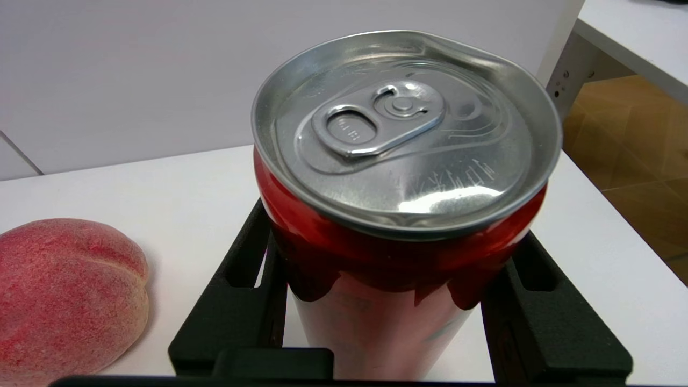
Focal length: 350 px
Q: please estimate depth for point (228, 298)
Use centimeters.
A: That's 7.9 centimeters.
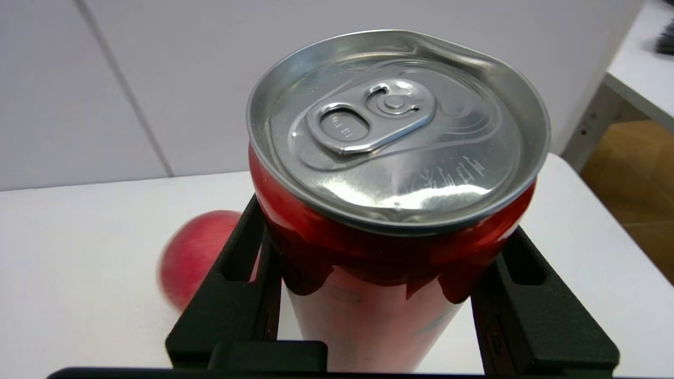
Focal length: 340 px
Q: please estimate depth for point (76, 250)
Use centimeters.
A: That's 30.3 centimeters.
